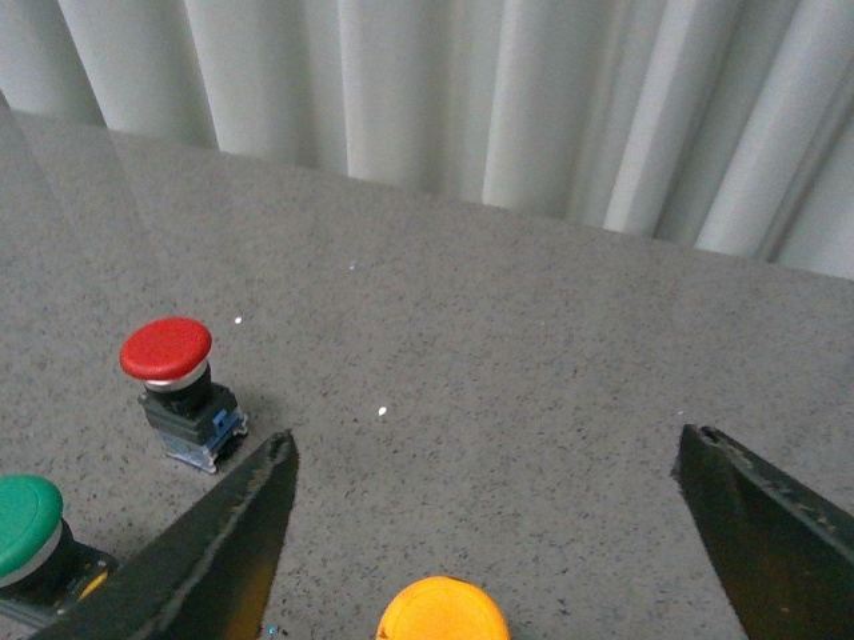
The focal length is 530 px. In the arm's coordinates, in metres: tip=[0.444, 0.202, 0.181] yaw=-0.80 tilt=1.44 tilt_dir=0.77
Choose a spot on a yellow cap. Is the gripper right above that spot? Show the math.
Yellow cap: pixel (441, 612)
Where the gripper would land: (453, 633)
Offset right in the picture ~ -0.003 m
Offset up in the picture ~ 0.006 m
Picture right, in the arm's axes = (cos(yaw), sin(yaw)) = (cos(-0.80), sin(-0.80)) = (0.697, -0.717)
Picture up, in the arm's axes = (-sin(yaw), cos(yaw)) = (0.717, 0.697)
Move = offset right * picture right + offset up * picture up = -0.003 * (0.697, -0.717) + 0.006 * (0.717, 0.697) = (0.002, 0.006) m
Target = tip + move = (0.444, 0.202) + (0.002, 0.006) = (0.446, 0.208) m
Distance to move = sqrt(0.002**2 + 0.006**2) = 0.006 m
Lined up (within 0.02 m)? 0.006 < 0.02, so yes
